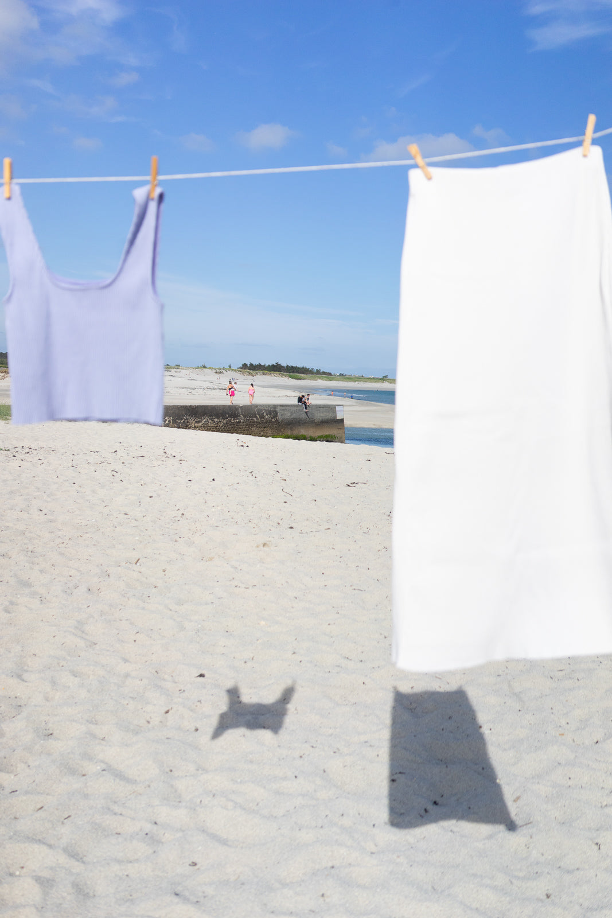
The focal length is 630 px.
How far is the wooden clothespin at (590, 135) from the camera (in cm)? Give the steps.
Opposite edges: (593, 113), (584, 157)
Physical size ≈ 14.0 cm
Size in the image = √((593 − 584)² + (157 − 113)²) = 45 px
Depth = focal length × physical size / size in the image = 630 × 14.0 / 45 = 196.0 cm
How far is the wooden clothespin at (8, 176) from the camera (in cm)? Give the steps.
Opposite edges: (7, 157), (7, 199)
Physical size ≈ 16.0 cm
Size in the image = 199 − 157 = 42 px
Depth = focal length × physical size / size in the image = 630 × 16.0 / 42 = 240.0 cm
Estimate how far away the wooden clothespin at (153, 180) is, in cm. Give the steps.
Opposite edges: (155, 155), (153, 199)
Physical size ≈ 15.9 cm
Size in the image = √((155 − 153)² + (199 − 155)²) = 44 px
Depth = focal length × physical size / size in the image = 630 × 15.9 / 44 = 227.7 cm
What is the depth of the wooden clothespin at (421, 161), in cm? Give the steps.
Opposite edges: (410, 144), (430, 179)
Physical size ≈ 13.0 cm
Size in the image = √((430 − 410)² + (179 − 144)²) = 40 px
Depth = focal length × physical size / size in the image = 630 × 13.0 / 40 = 204.8 cm
